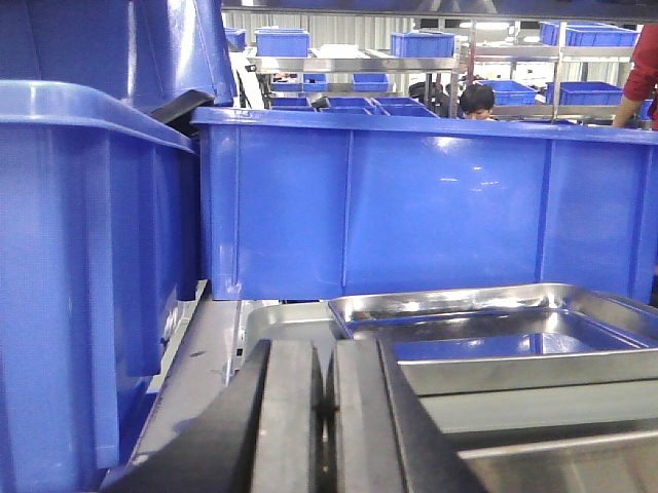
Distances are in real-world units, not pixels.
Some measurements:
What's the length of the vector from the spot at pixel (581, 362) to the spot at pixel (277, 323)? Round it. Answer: 0.24 m
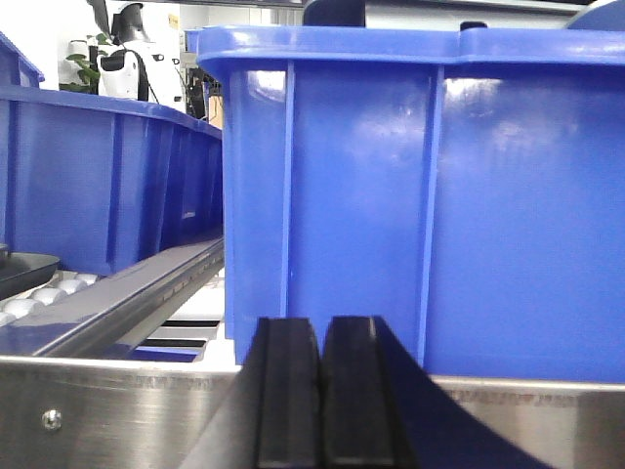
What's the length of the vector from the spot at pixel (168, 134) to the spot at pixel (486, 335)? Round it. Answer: 0.37 m
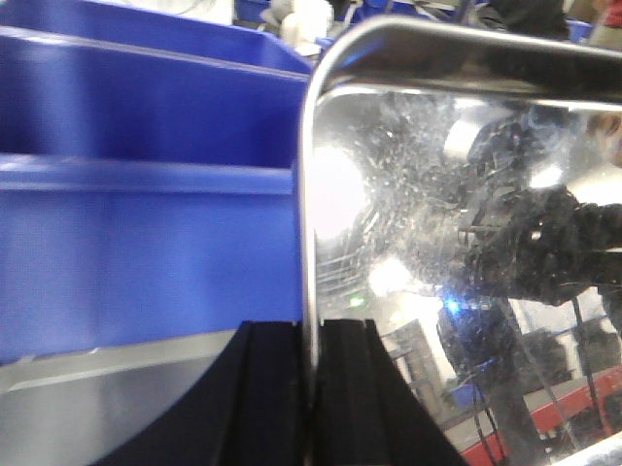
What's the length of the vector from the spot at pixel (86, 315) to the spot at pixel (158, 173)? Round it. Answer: 0.13 m
